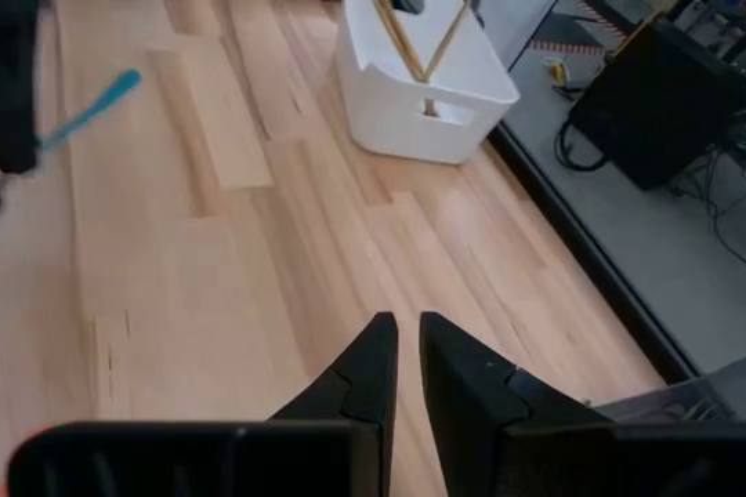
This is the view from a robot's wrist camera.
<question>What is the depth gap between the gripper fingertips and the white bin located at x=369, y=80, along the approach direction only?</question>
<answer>Around 294mm forward.</answer>
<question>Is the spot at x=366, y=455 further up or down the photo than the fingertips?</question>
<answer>In the photo, the spot at x=366, y=455 appears further down.</answer>
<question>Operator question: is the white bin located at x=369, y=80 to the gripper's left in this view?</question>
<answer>Yep</answer>
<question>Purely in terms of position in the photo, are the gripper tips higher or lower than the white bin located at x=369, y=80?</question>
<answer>The gripper tips are lower in the photo.</answer>
